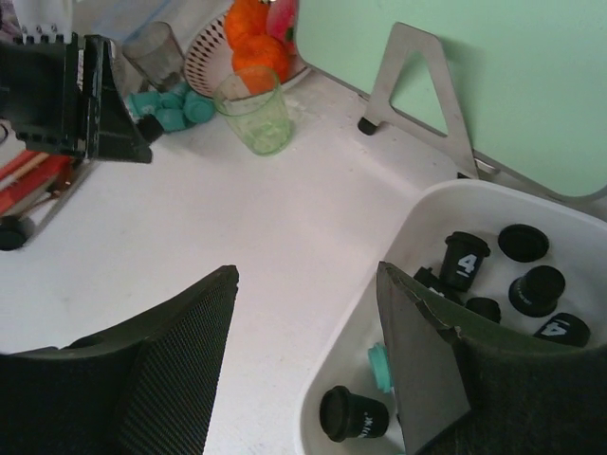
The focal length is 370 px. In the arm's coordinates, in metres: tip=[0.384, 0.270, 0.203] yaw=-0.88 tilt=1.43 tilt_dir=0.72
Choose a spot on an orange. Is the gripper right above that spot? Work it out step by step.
Orange: at (262, 49)
Spot straight below the gripper: (356, 364)
Gap right in the image ≈ -0.078 m
Gap up in the image ≈ 0.354 m
Image right, in the arm's axes = (cos(yaw), sin(yaw)) = (cos(-0.88), sin(-0.88)) = (0.637, -0.771)
Image up, in the arm's axes = (-sin(yaw), cos(yaw)) = (0.771, 0.637)
Move = gap right × image right + gap up × image up = -0.078 × (0.637, -0.771) + 0.354 × (0.771, 0.637) = (0.223, 0.286) m
New position = tip + move = (0.384, 0.270) + (0.223, 0.286) = (0.607, 0.556) m
Distance to move = √(0.223² + 0.286²) = 0.363 m
Lined up (within 0.02 m)? 0.363 ≥ 0.02, so no
